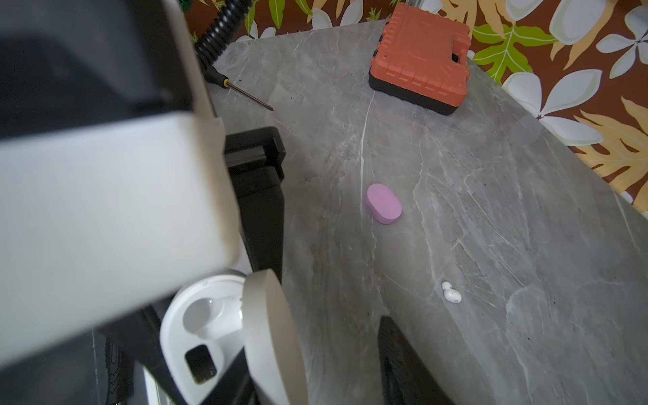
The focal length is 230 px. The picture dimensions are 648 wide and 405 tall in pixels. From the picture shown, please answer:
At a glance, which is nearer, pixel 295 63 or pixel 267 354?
pixel 267 354

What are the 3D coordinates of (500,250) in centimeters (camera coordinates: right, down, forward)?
(27.3, 7.1, 35.1)

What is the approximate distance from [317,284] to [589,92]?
0.647m

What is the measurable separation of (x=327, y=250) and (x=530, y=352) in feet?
0.934

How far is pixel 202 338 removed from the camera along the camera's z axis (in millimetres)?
91

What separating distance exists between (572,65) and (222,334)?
73.9cm

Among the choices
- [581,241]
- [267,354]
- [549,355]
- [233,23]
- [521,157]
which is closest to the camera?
[267,354]

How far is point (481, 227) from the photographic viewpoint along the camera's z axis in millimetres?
365

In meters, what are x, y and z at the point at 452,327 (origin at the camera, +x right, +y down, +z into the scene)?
(0.166, 0.151, 0.292)

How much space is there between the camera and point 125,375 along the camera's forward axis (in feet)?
0.746

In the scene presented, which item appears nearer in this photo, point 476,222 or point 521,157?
point 476,222

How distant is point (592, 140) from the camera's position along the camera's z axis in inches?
18.83

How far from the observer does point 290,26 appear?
23.59 inches

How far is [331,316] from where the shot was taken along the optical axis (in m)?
0.279

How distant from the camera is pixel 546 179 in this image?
1.428 ft

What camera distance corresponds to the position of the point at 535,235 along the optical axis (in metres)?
0.372

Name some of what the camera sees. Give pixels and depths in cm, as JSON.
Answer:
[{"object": "raised lid", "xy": [274, 336], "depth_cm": 6.7}]

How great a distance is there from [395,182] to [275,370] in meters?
0.354
